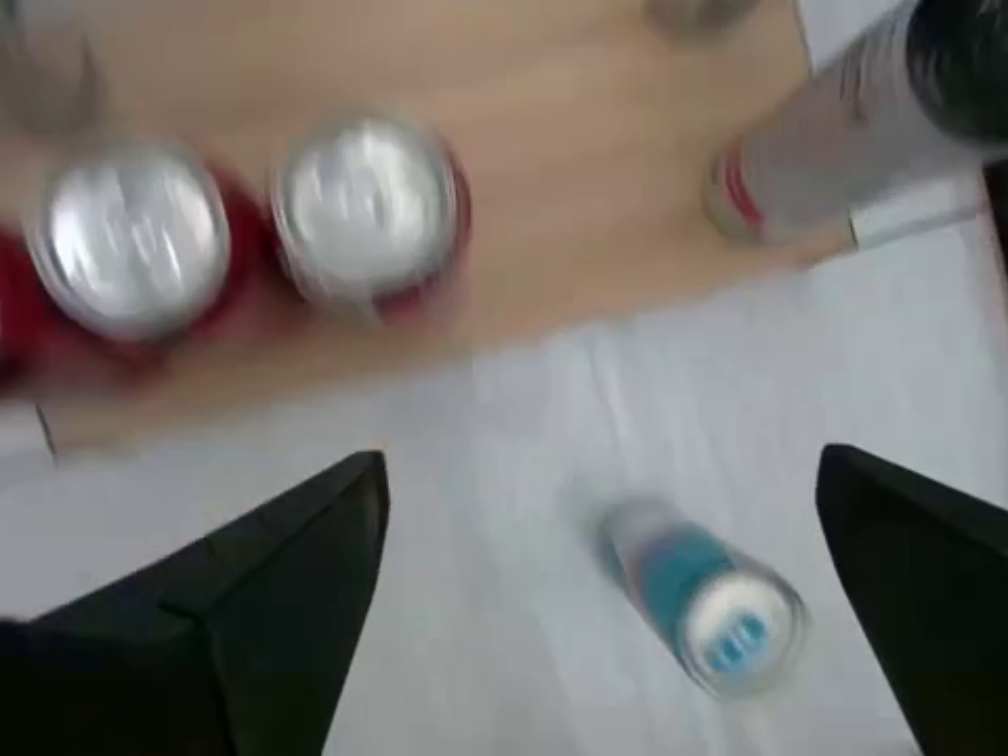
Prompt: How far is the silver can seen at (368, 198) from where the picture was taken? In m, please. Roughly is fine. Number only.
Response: 0.20

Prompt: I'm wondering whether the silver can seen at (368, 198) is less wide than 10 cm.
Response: Yes

